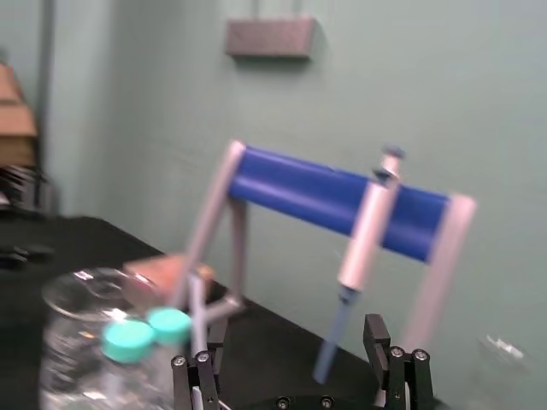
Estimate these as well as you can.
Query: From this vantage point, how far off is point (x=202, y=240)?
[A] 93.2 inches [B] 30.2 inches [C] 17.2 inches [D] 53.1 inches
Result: [C] 17.2 inches
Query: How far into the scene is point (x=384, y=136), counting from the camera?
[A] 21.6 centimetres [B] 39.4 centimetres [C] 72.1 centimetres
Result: [C] 72.1 centimetres
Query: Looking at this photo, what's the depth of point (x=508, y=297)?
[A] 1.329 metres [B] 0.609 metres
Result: [B] 0.609 metres
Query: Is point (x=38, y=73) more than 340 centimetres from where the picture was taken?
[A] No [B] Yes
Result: [A] No
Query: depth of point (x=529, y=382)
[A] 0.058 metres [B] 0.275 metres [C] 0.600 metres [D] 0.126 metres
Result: [C] 0.600 metres
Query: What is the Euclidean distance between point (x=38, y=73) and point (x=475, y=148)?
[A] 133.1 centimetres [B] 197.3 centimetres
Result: [B] 197.3 centimetres
